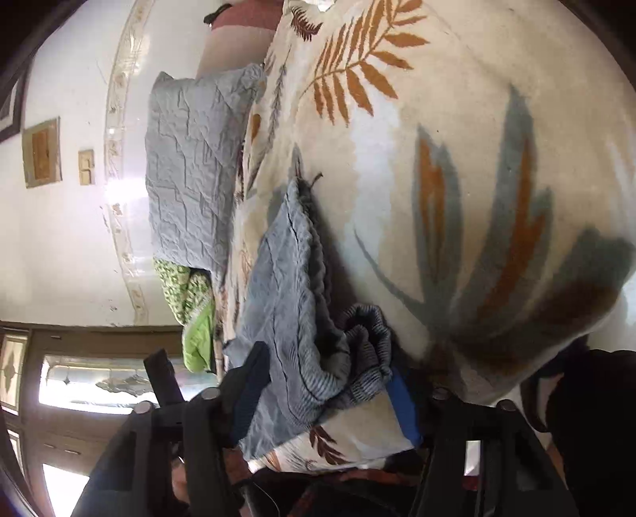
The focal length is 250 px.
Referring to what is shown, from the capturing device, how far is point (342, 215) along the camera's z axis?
0.463 ft

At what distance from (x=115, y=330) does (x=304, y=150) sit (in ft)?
5.635

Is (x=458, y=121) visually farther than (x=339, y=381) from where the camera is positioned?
No

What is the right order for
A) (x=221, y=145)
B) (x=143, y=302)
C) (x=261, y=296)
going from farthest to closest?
(x=143, y=302) > (x=221, y=145) > (x=261, y=296)

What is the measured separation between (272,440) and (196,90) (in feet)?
2.304

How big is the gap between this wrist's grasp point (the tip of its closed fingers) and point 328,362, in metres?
0.025

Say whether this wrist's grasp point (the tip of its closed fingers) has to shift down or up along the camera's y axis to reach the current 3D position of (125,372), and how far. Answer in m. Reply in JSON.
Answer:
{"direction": "down", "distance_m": 0.517}

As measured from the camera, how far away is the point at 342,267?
143mm

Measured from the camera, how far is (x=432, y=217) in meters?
0.087

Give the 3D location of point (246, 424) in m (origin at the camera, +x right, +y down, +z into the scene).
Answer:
(-0.029, 0.054, 0.078)

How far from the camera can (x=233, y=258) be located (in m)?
0.575

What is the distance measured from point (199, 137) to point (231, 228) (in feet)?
0.846

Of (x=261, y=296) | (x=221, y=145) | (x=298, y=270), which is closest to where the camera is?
(x=298, y=270)

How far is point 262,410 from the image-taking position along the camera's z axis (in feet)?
0.919

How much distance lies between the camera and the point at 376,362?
0.104 metres

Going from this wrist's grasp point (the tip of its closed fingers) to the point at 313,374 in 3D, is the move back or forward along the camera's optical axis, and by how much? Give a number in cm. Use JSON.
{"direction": "back", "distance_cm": 2.9}

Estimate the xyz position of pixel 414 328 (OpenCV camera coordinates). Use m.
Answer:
(0.040, 0.021, 0.100)

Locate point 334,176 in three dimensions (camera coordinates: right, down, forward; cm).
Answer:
(0.8, -6.6, 14.7)

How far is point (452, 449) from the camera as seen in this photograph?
5.0 cm

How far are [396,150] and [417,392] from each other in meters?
0.104

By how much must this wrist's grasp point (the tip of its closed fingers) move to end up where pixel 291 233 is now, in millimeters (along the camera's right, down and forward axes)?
(-21, -67, 26)

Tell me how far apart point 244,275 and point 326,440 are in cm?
33.7

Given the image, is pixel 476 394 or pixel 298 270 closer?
pixel 476 394

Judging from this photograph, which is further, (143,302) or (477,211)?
(143,302)

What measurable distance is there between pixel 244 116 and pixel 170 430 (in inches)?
23.30

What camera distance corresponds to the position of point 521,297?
2.40 inches

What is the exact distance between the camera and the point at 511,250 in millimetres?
62
